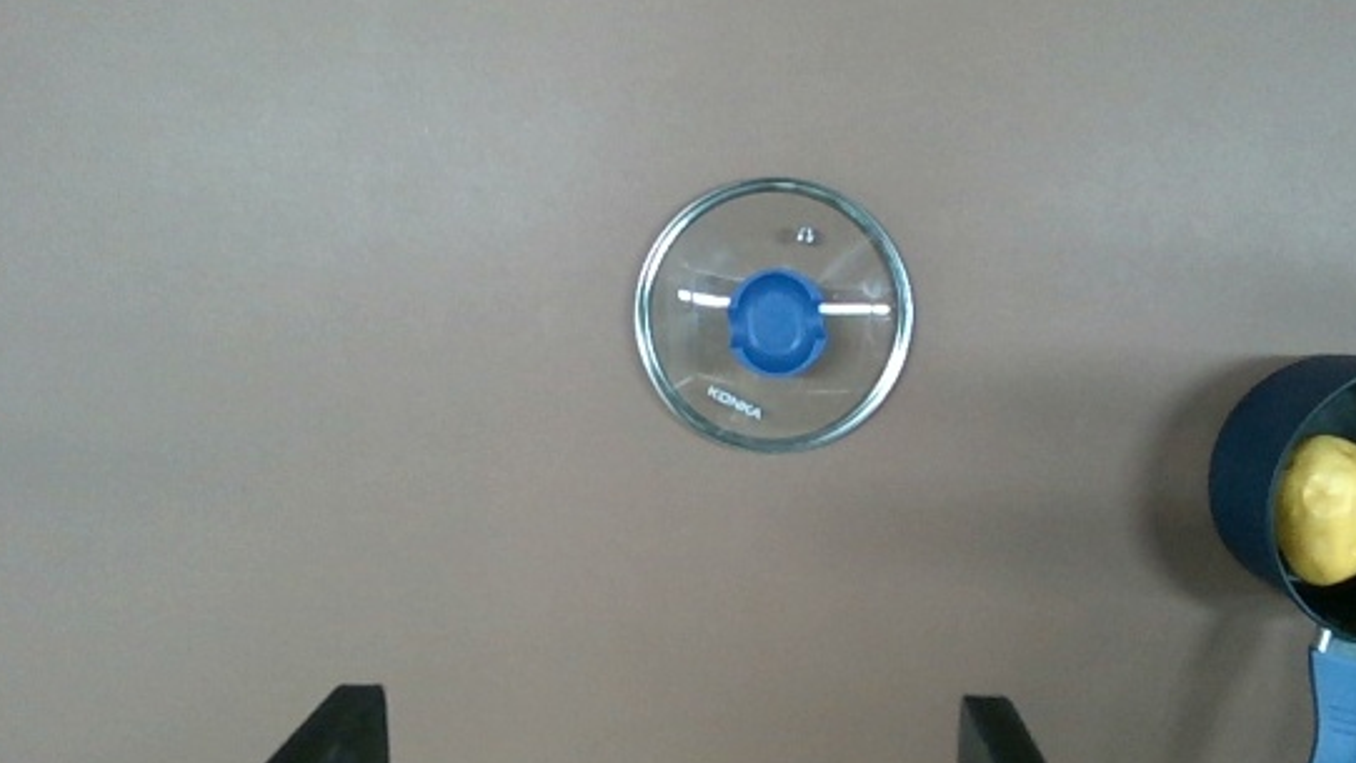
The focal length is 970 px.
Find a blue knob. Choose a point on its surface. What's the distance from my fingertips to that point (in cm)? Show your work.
Where the fingertips would meet: pixel (675, 750), depth ≈ 16.4 cm
Blue knob: pixel (774, 311), depth ≈ 55.6 cm
Forward = object depth - fingertip depth = 55.6 - 16.4 = 39.2 cm
Right of the fingertips ≈ 3.2 cm
Down from the fingertips ≈ -10.3 cm
Total distance = √(forward² + right² + down²) = √(39.2² + 3.2² + (-10.3)²) = 40.7 cm
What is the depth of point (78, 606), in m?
0.632
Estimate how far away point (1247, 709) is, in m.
0.651
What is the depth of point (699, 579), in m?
0.635
